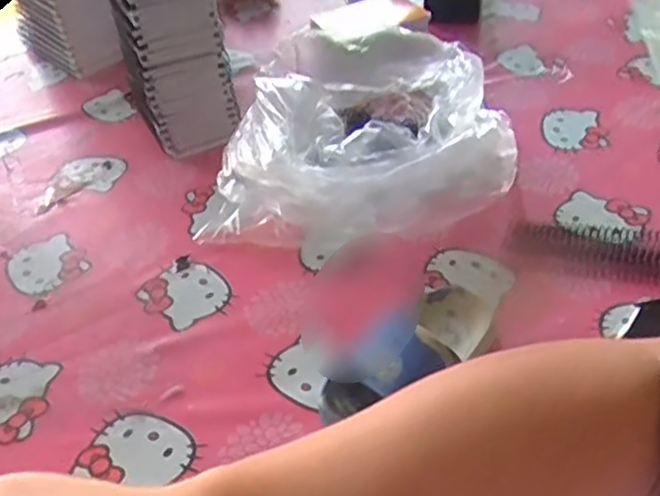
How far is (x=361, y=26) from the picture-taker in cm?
99.9

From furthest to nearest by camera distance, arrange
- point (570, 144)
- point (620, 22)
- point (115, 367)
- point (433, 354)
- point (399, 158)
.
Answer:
point (620, 22) > point (570, 144) > point (399, 158) > point (115, 367) > point (433, 354)

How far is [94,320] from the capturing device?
2.081 ft

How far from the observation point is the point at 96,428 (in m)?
0.55

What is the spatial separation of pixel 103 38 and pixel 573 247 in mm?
639

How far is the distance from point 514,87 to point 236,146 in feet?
1.23

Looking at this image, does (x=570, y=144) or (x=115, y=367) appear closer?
(x=115, y=367)

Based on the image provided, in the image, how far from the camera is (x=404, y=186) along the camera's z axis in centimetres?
67.7

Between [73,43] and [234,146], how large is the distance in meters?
0.39

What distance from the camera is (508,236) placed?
673 millimetres

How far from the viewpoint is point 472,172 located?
0.69m

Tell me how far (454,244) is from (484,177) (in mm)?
76

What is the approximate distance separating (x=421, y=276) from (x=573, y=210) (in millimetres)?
176

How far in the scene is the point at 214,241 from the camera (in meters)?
0.69

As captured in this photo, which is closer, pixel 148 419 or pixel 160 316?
pixel 148 419

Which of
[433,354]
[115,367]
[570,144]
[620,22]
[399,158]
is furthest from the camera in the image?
[620,22]

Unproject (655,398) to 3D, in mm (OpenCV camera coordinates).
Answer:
(123, 57, 263)

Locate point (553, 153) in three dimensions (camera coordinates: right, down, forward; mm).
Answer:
(252, -106, 783)

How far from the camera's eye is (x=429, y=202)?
694mm

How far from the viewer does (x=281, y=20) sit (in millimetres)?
1103

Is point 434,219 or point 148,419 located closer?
point 148,419

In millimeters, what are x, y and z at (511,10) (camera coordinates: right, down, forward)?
(273, -358, 1046)

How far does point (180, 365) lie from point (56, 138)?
0.42 meters
